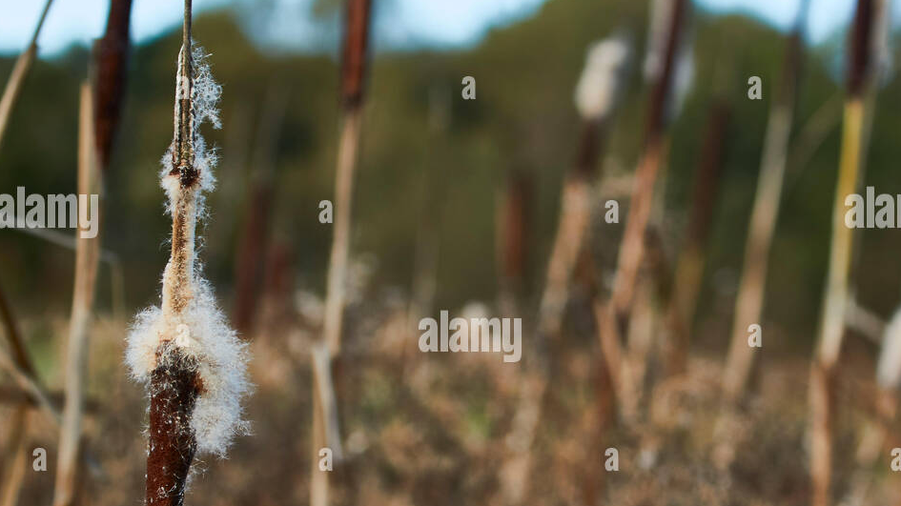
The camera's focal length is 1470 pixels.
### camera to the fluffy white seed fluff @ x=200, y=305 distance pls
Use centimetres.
62.4 centimetres

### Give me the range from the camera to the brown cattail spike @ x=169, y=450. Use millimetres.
604 millimetres

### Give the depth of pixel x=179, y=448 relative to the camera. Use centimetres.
60.9 centimetres

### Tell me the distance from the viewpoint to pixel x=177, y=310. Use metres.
0.608 metres

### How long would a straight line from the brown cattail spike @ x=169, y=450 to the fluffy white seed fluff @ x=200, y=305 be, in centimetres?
6.4 centimetres

